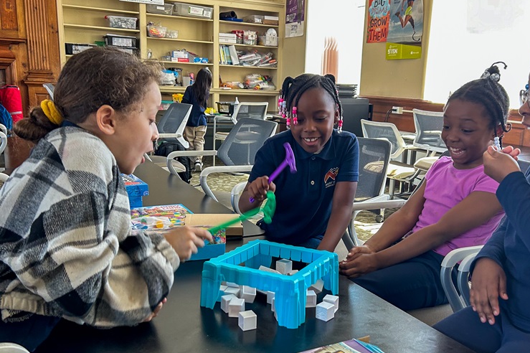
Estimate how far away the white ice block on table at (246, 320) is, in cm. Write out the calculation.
Endpoints: (247, 310), (247, 331)
True size ≈ 3.6 cm
Size in pixels = 331 − 310 = 21 px
Focal length ≈ 530 px
Distance = focal length × true size / size in pixels = 530 × 3.6 / 21 = 90.9 cm
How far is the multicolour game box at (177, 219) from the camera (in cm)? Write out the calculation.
Endpoints: (131, 221), (226, 240)
True size ≈ 24.4 cm
Size in pixels = √((226 − 131)² + (240 − 221)²) = 97 px
Distance = focal length × true size / size in pixels = 530 × 24.4 / 97 = 133.3 cm
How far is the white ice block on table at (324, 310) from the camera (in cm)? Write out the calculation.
Endpoints: (325, 301), (325, 321)
True size ≈ 3.7 cm
Size in pixels = 321 − 301 = 20 px
Distance = focal length × true size / size in pixels = 530 × 3.7 / 20 = 98.0 cm
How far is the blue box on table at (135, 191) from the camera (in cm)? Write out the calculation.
Endpoints: (132, 174), (141, 206)
True size ≈ 10.7 cm
Size in pixels = √((141 − 132)² + (206 − 174)²) = 33 px
Distance = focal length × true size / size in pixels = 530 × 10.7 / 33 = 171.8 cm
